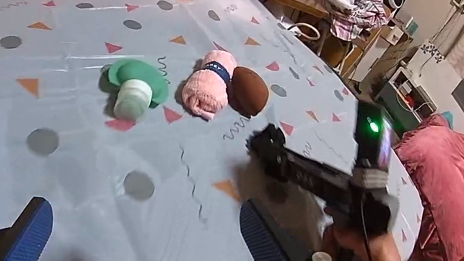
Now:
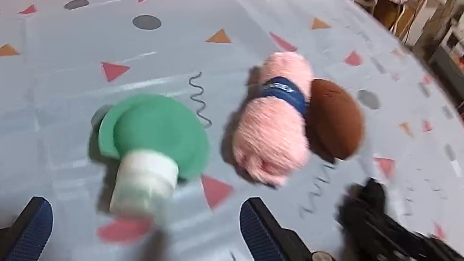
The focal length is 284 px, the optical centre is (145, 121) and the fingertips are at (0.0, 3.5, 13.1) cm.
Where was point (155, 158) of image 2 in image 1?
[142, 83]
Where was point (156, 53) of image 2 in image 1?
[138, 42]
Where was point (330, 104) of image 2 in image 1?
[244, 79]
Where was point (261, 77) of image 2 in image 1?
[202, 63]
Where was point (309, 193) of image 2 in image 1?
[230, 129]
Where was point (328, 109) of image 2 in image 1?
[243, 82]
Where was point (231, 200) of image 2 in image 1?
[180, 122]
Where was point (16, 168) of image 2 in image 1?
[56, 87]
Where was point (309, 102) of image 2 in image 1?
[231, 78]
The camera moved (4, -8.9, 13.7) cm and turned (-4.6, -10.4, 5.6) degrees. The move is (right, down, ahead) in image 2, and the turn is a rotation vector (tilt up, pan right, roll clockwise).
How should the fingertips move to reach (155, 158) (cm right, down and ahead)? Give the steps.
Same point in image 1: (142, 83)
Lens distortion: small
Without the rotation = (142, 83) rotated by (4.6, 10.4, -5.6) degrees = (189, 57)
Shift in y = 57 - 158 = -101 px
Pixels from centre = 57 - 121 = -64 px
Depth = (focal length · move down - pixels from centre · move ahead) / shift = (284 · (-8.9) - (-64) · 13.7) / (-101) = (-2527.6 - (-876.8)) / (-101) = -1650.8 / (-101) = 16.3 cm
Right of the camera = (x - centre x) · depth / focal length = (155 - 145) · 16.3 / 284 = 0.6 cm
Down from the camera = (y - centre y) · depth / focal length = (158 - 121) · 16.3 / 284 = 2.1 cm
From the fingertips = (right, down, depth) - fingertips = (0.6, 2.1, 16.3) - (0.0, 3.5, 13.1) = (0.6, -1.4, 3.2) cm
Between the fingers? no
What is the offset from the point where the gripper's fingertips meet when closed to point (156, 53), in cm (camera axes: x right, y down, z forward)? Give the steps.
Same point in image 1: (138, 42)
Lens distortion: small
Without the rotation = (138, 42) rotated by (4.6, 10.4, -5.6) degrees = (181, 14)
Shift in y = 14 - 53 = -39 px
Pixels from centre = 14 - 121 = -107 px
Depth = (focal length · move down - pixels from centre · move ahead) / shift = (284 · (-8.9) - (-107) · 13.7) / (-39) = (-2527.6 - (-1465.9)) / (-39) = -1061.7 / (-39) = 27.2 cm
Right of the camera ≈ 1.1 cm
Down from the camera ≈ -6.7 cm
From the fingertips = (right, down, depth) - fingertips = (1.1, -6.7, 27.2) - (0.0, 3.5, 13.1) = (1.1, -10.2, 14.1) cm
Between the fingers? no
